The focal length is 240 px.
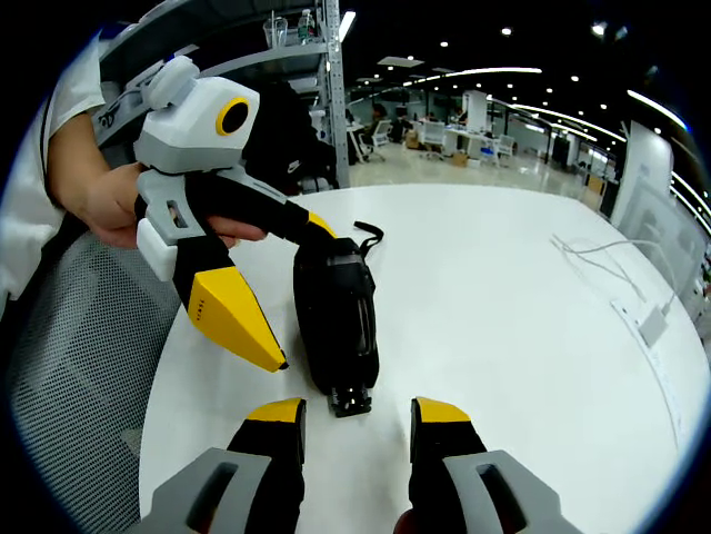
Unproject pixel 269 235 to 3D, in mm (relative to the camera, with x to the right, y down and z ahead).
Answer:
(-148, -77, 365)

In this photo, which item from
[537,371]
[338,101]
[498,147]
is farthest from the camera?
[498,147]

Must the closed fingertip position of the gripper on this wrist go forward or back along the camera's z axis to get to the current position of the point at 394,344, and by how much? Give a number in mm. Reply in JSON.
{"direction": "forward", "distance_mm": 63}

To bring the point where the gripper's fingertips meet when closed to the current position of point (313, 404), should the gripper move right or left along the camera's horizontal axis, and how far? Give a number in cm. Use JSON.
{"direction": "left", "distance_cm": 3.7}

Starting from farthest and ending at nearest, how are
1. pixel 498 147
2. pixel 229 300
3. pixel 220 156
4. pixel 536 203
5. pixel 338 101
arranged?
pixel 498 147 → pixel 338 101 → pixel 536 203 → pixel 220 156 → pixel 229 300

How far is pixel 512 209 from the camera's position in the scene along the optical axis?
1.297 ft

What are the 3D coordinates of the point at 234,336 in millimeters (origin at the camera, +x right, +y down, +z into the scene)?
(-47, 21, 80)

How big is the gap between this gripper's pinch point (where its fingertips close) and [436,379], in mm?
64

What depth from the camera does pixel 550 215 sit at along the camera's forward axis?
38.3 cm

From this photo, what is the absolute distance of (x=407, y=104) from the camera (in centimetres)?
436.3

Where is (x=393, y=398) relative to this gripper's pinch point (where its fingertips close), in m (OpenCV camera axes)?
(0.021, 0.021, 0.026)

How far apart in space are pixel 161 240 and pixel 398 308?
0.195m

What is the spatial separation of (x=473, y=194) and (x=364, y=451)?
52.6 centimetres

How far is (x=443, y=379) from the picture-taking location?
6.21 inches

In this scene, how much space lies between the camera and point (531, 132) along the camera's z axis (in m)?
3.443

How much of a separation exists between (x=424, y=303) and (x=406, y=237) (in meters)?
0.129

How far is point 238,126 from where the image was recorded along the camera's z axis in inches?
3.92

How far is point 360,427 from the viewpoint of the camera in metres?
0.137

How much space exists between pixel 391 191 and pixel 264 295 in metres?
0.360

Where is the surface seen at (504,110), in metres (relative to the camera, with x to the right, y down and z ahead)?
(3.352, -3.924, 3.526)

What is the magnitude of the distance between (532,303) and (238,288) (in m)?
0.264

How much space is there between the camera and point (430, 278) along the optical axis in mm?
251

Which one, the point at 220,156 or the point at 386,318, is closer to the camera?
the point at 220,156

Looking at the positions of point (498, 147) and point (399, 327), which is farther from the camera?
point (498, 147)

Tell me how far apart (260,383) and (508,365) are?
20.3 centimetres

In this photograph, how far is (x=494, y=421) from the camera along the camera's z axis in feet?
0.404

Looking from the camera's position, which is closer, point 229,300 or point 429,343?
point 229,300
